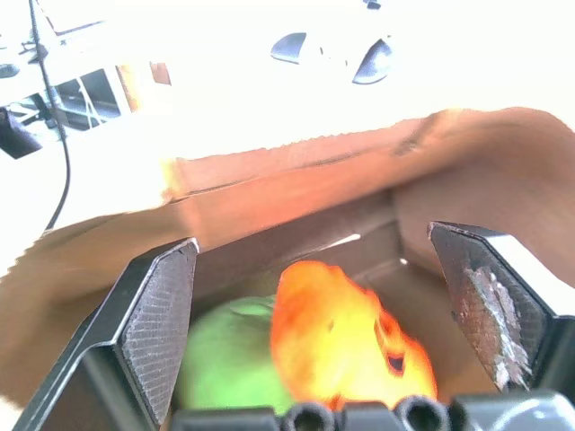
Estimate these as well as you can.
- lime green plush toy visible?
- Yes.
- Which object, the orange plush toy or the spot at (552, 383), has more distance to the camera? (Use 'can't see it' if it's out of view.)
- The orange plush toy.
